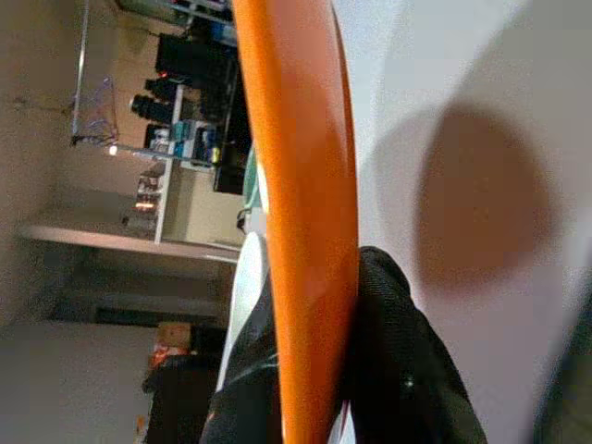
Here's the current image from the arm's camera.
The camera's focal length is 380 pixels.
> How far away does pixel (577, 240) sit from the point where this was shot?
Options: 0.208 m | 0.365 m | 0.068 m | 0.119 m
0.119 m
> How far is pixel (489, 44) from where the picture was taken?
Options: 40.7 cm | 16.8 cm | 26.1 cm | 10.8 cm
16.8 cm
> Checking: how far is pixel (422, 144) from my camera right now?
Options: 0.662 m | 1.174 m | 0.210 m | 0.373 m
0.210 m
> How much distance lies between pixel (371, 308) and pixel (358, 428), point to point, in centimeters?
2.0 cm.
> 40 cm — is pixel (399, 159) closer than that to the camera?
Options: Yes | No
Yes
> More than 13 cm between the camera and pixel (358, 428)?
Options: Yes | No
No
